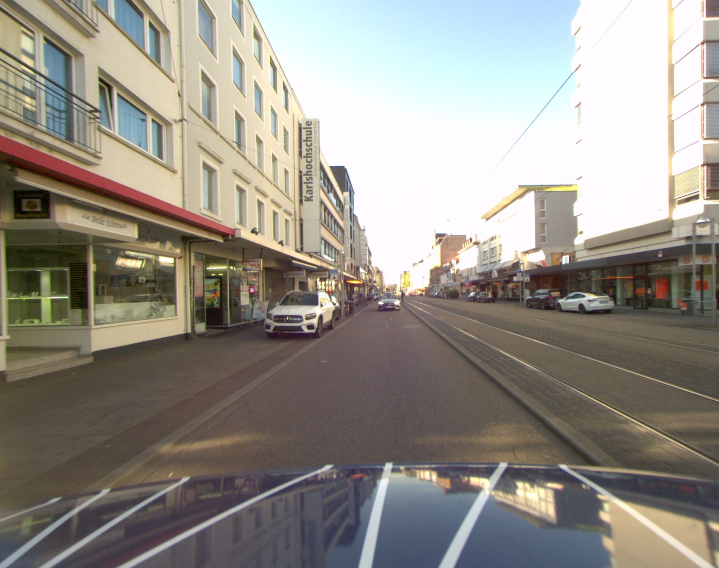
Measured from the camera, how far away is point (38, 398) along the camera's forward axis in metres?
5.94

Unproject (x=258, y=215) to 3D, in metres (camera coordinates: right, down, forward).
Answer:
(-5.19, -3.58, 18.37)

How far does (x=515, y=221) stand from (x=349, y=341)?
41384mm

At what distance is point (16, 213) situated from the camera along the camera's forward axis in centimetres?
623

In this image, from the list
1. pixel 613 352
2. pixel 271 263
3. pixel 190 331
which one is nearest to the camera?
pixel 613 352

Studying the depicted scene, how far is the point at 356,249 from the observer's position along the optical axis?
67906 mm

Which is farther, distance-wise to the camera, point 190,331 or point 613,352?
point 190,331

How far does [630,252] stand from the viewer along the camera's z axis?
2206 centimetres

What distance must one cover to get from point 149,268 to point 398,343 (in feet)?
27.0

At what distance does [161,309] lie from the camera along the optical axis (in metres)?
10.7

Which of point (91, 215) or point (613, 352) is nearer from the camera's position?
point (91, 215)

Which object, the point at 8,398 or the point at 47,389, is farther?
the point at 47,389

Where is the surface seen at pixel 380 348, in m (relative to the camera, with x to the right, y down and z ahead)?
(0.66, 1.94, 9.99)

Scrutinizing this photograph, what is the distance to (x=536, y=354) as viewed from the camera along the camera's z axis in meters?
7.71

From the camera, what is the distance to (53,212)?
6.23 metres

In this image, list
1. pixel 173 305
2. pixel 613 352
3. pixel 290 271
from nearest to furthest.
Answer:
pixel 613 352 → pixel 173 305 → pixel 290 271

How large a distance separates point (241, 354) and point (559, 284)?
37.1 metres

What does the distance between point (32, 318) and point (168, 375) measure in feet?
19.4

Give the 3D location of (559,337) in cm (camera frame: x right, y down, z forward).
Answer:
(639, 171, 1018)

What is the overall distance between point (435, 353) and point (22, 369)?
849cm

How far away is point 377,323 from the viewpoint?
18.2 meters

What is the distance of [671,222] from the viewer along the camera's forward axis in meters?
18.2

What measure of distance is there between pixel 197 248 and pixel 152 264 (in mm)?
2058
